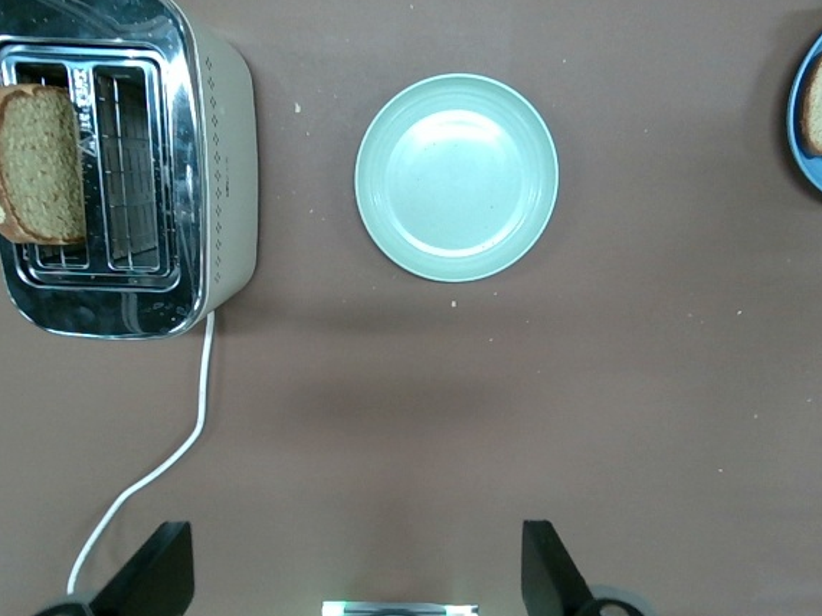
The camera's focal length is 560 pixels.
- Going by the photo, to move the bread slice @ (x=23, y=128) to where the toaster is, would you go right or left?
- Right
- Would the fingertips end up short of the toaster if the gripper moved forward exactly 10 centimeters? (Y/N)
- Y
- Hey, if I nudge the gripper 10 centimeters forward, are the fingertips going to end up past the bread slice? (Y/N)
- N
